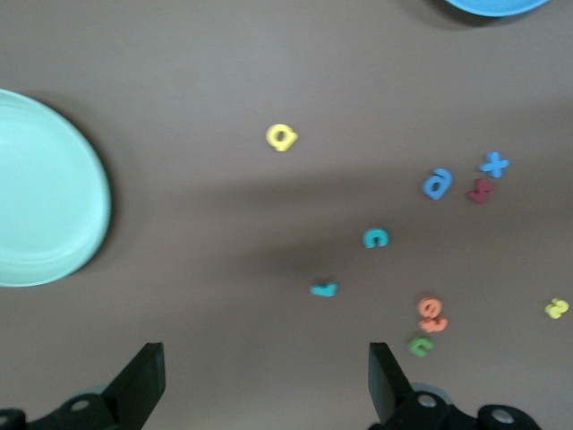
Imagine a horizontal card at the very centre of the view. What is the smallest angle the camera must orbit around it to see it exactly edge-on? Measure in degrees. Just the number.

75

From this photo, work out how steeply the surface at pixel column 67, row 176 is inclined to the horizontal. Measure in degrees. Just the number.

4

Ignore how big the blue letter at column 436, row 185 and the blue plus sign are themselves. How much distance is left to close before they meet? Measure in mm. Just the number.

36

